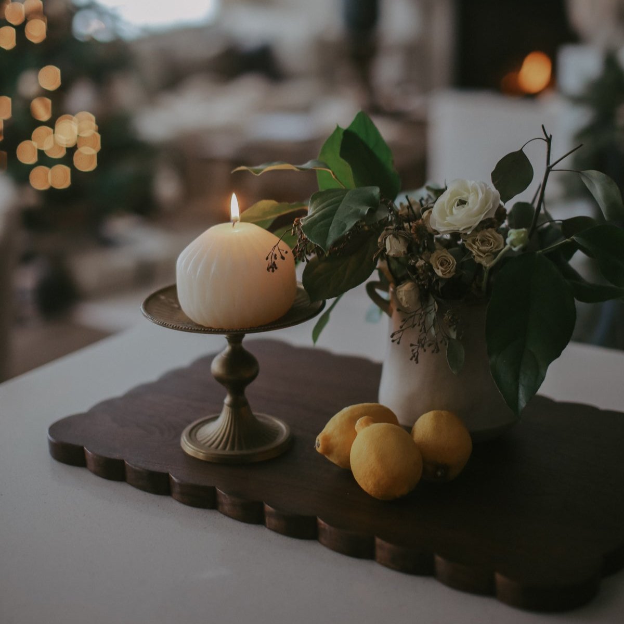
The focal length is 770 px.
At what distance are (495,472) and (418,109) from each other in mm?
4600

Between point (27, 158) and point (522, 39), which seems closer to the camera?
point (27, 158)

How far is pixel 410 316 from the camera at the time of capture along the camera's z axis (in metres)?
0.75

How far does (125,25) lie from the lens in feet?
9.95

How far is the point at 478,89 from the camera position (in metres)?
5.54

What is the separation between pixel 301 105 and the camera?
16.7 ft

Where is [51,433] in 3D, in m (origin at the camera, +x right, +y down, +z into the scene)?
(-0.28, 0.13, 0.83)

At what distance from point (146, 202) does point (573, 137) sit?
203cm

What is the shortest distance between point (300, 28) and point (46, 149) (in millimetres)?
3394

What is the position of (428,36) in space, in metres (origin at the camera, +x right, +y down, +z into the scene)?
(0.87, -2.04, 5.74)

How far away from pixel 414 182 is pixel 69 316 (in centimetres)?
211

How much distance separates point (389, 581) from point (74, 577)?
263 millimetres

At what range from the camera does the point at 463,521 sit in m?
0.67

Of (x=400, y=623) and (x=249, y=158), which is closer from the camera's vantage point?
(x=400, y=623)

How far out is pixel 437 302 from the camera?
72cm

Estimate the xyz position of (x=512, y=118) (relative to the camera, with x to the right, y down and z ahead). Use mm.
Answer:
(563, -542, 2166)

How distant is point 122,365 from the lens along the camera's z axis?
1113 millimetres

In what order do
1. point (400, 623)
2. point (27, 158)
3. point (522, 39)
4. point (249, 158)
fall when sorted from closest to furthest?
point (400, 623), point (27, 158), point (249, 158), point (522, 39)

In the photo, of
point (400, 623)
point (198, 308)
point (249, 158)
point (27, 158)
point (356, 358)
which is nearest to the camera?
point (400, 623)

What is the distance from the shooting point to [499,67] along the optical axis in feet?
17.5

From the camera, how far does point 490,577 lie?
0.60 m

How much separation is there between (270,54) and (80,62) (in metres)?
3.17
